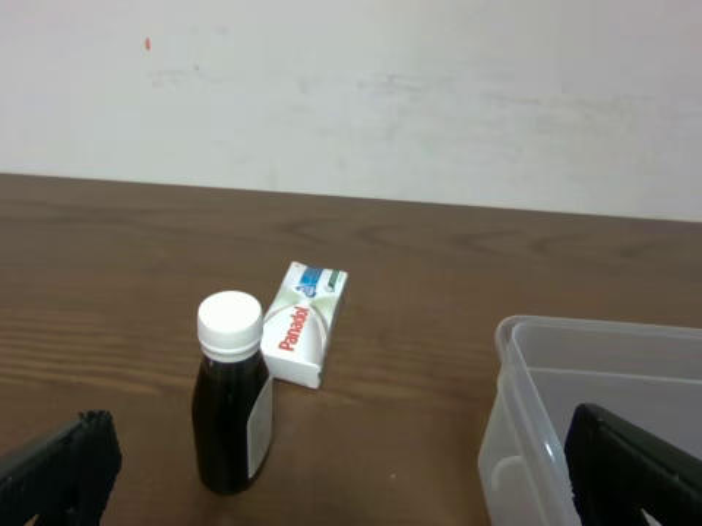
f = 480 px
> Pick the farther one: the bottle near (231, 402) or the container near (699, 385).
The container.
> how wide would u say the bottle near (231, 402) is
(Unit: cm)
3.9 cm.
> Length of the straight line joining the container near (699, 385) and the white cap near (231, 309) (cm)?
26.4 cm.
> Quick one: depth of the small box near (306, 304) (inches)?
14.5 in.
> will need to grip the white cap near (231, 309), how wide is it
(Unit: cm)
2.9 cm.
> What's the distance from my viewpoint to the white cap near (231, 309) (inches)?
8.7 in.
